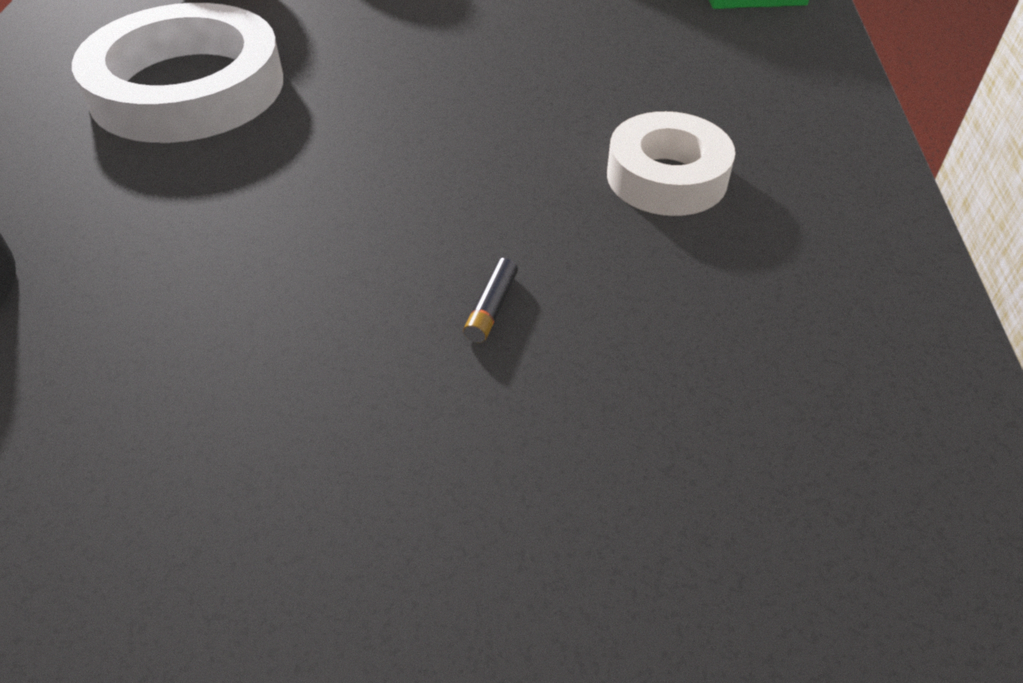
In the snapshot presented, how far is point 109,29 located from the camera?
0.48m

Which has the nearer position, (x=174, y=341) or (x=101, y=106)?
(x=174, y=341)

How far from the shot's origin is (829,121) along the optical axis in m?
0.47

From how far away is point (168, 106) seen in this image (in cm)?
43.7

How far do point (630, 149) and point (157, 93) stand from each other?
25.0 cm

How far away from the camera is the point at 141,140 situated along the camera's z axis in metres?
0.45

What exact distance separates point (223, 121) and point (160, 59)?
93mm

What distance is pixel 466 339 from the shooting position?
14.09 inches

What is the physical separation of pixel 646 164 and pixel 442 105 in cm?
13.4

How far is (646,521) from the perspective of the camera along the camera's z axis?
11.80 inches

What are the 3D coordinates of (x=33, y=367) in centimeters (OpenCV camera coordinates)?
(-19.8, 1.1, 34.6)

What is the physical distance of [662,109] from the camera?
0.48 m

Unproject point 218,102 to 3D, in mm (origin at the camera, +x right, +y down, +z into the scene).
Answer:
(-156, -127, 446)

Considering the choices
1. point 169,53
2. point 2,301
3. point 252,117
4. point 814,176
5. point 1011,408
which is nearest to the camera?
point 1011,408

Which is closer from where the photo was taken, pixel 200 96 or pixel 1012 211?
pixel 200 96

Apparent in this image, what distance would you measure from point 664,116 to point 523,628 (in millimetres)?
278

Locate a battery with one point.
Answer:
[491,301]

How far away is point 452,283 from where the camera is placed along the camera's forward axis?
38.1 cm
